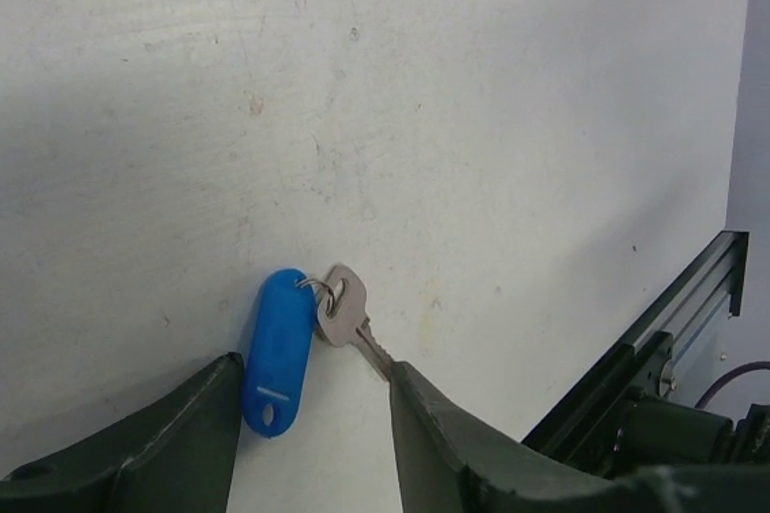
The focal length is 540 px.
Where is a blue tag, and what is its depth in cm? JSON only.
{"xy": [286, 307], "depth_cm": 15.4}
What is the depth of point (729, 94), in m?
0.430
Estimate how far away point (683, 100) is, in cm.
36.2
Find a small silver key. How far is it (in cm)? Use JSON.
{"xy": [344, 322], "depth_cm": 17.7}
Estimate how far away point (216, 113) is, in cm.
13.6
